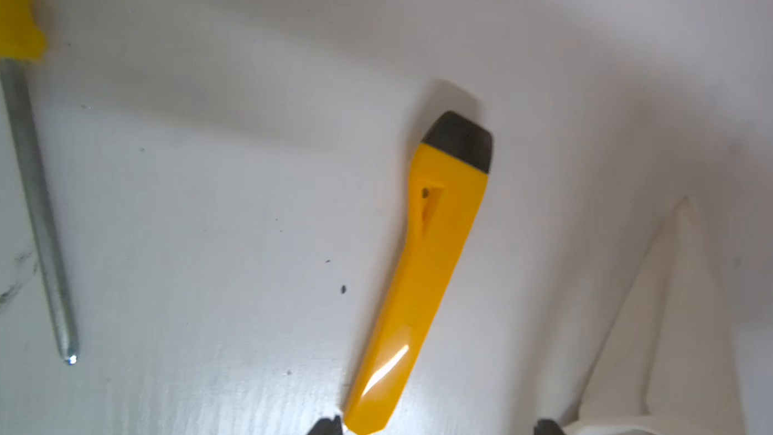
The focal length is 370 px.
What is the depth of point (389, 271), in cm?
18.5
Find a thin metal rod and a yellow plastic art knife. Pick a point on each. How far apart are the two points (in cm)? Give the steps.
Thin metal rod: pixel (13, 73), depth ≈ 11.3 cm
Yellow plastic art knife: pixel (452, 159), depth ≈ 16.7 cm
Offset in the image plane ≈ 13.7 cm
Depth offset = 16.7 - 11.3 = 5.4 cm
Distance = sqrt(offset in the image plane^2 + depth offset^2) = sqrt(13.7^2 + 5.4^2) = 14.7 cm
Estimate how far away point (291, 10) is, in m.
0.143
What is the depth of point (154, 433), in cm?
15.2
